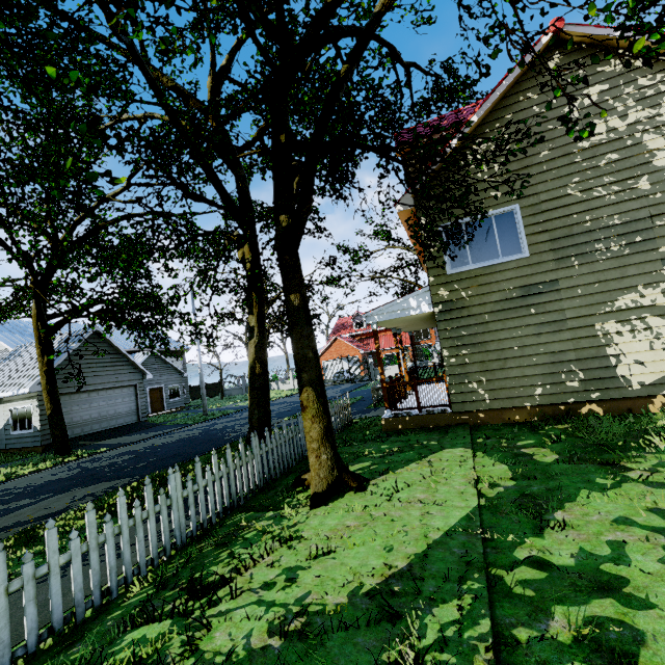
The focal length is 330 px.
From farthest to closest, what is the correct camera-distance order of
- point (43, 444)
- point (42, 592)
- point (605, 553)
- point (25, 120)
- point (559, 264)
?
point (43, 444)
point (25, 120)
point (559, 264)
point (42, 592)
point (605, 553)

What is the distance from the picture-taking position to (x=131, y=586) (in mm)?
3799

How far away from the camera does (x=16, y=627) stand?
3.53m

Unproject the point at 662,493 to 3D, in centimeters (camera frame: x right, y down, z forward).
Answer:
(378, 184, 381)

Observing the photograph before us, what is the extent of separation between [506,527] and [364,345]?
143ft

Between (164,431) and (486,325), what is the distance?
17686mm

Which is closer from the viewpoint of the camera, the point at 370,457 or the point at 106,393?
the point at 370,457

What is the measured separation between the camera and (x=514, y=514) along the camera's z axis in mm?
3963

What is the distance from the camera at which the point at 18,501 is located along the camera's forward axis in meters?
8.88

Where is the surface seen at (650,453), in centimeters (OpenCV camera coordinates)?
(505, 192, 528)

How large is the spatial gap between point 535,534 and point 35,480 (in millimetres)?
14555

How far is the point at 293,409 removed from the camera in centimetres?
1983

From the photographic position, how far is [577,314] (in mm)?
8031

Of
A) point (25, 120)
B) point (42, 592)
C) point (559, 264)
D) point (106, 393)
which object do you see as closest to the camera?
point (42, 592)

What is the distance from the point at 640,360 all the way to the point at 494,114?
23.2ft

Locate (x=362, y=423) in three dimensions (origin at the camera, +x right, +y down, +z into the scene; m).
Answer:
(1.04, 3.18, 11.62)

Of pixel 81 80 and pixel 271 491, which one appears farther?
pixel 81 80

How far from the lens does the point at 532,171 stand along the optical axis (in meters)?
8.47

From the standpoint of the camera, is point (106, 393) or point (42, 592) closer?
point (42, 592)

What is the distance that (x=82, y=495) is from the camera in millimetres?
8578

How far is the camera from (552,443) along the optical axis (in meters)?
6.45

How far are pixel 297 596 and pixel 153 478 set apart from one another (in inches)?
287

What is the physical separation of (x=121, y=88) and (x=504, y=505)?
51.1ft
